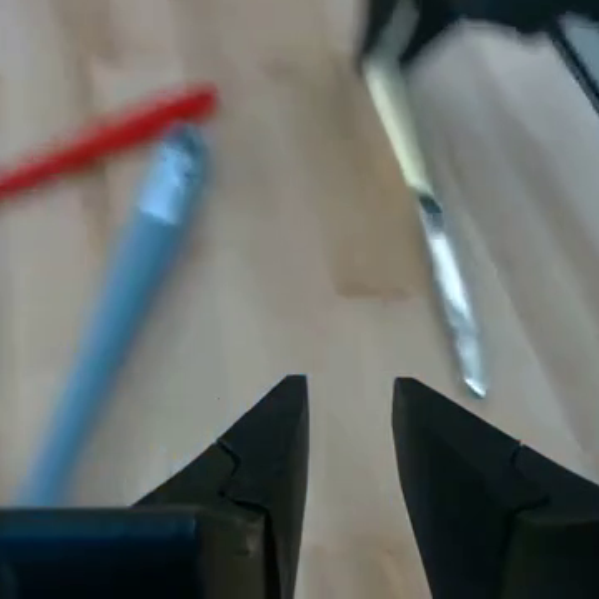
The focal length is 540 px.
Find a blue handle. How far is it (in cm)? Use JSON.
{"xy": [150, 242], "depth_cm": 20.8}
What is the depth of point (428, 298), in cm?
25.0
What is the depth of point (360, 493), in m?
0.199
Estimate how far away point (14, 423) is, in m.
0.179
